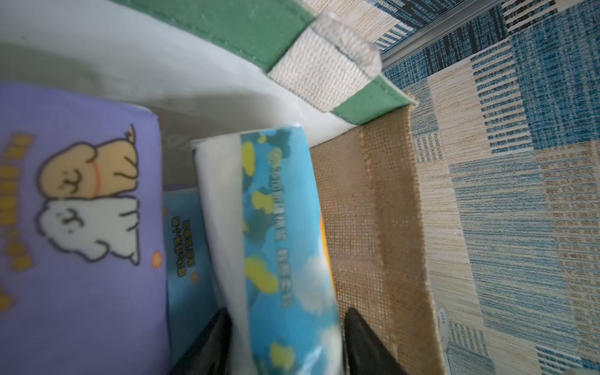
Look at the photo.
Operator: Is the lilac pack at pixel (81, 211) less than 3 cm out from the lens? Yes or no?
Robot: no
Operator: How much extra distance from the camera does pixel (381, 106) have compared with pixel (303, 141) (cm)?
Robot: ~2.6 cm
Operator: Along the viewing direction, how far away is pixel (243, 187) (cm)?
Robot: ~8.0 cm
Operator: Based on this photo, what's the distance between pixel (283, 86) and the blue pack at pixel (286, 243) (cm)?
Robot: ~6.5 cm
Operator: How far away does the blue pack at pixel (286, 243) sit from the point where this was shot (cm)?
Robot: ~7.6 cm
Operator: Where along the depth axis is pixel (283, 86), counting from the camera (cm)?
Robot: ~9.7 cm
